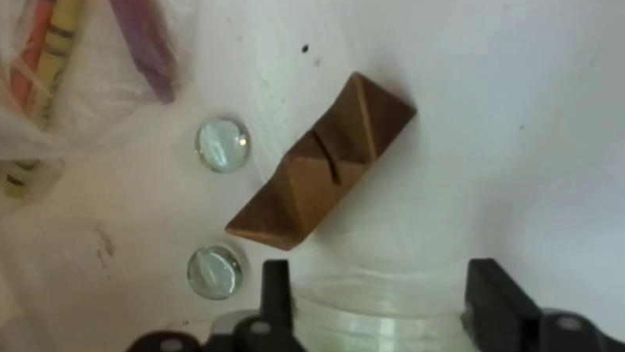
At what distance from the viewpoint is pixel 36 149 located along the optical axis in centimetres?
12.9

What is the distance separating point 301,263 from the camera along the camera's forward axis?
19.5cm

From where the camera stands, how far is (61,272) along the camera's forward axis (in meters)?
0.22

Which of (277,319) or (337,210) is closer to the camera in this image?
(277,319)

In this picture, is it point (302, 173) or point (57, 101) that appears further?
point (57, 101)

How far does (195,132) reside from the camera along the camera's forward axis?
0.19m

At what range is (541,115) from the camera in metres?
0.17

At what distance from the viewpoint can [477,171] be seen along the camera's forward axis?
17.6 centimetres

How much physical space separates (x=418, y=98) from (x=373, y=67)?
16mm

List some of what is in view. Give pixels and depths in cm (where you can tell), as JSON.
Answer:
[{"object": "clear cup", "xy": [388, 339]}, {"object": "carved brown wooden block", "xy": [325, 166], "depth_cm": 16.7}, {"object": "ringed band", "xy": [380, 307]}]

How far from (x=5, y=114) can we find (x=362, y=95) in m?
0.09

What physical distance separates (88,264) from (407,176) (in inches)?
4.89

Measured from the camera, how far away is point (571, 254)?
0.574 ft

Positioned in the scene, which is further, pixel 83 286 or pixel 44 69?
pixel 83 286

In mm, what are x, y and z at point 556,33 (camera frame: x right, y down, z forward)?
(65, -38, 163)

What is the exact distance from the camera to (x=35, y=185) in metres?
0.21

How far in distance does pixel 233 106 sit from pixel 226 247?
0.162 ft

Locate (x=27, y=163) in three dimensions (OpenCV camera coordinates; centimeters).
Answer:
(-10.5, -0.5, 20.7)
